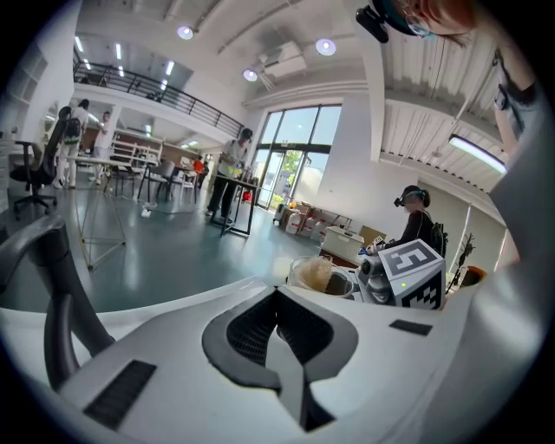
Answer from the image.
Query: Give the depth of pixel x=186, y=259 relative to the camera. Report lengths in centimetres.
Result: approximately 97.7 centimetres
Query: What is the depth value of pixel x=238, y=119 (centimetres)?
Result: approximately 537.8 centimetres
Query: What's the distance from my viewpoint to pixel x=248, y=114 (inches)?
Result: approximately 218.1 inches
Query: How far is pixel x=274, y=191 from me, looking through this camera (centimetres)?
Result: approximately 485.9 centimetres
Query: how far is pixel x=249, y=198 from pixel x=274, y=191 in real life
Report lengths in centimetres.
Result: approximately 105.9 centimetres
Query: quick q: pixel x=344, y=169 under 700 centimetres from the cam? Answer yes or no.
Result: yes
